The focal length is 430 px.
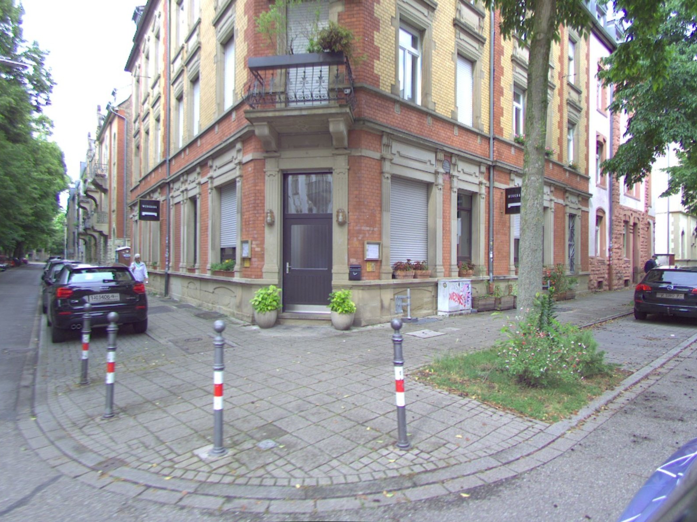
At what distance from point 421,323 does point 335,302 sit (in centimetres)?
207

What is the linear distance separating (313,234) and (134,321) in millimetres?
7498

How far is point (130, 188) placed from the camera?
904 inches

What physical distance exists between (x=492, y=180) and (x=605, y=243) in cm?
1194

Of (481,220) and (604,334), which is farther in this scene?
(481,220)

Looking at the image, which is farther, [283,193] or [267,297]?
[283,193]

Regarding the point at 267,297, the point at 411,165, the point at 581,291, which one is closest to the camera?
the point at 267,297

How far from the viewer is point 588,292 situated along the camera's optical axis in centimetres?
1930

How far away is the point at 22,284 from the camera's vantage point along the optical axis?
26626 millimetres

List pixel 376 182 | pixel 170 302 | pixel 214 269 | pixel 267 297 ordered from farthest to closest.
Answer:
pixel 170 302
pixel 214 269
pixel 376 182
pixel 267 297

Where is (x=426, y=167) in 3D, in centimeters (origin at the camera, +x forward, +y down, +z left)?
(1104, -227, -195)

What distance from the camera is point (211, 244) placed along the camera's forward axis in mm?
11988

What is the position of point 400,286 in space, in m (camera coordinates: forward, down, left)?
(10.34, 0.57, -1.23)

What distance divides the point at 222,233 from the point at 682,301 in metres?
12.0

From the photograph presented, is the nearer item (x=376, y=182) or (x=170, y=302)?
(x=376, y=182)

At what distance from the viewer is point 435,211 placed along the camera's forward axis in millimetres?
11397

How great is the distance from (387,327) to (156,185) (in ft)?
40.4

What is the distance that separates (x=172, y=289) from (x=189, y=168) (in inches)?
176

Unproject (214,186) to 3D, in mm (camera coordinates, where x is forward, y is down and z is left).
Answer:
(11948, -2026, 3786)

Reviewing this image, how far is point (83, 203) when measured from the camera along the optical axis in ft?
147

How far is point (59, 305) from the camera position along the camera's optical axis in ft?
25.7

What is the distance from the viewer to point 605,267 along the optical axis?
2151cm

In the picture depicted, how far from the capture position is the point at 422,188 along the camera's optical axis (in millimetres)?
11346
